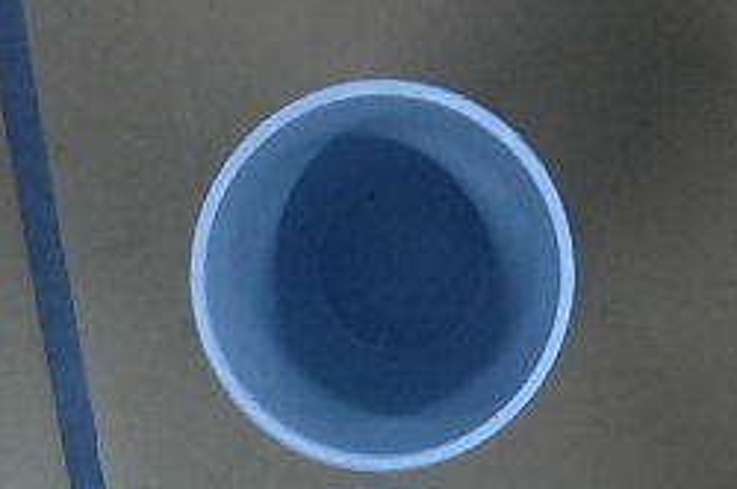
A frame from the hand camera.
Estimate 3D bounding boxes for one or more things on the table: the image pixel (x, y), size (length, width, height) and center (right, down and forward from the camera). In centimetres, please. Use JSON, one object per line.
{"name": "blue plastic cup", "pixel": [384, 269], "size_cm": [7.8, 7.7, 9.9], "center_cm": [0.6, 0.7, 33.5]}

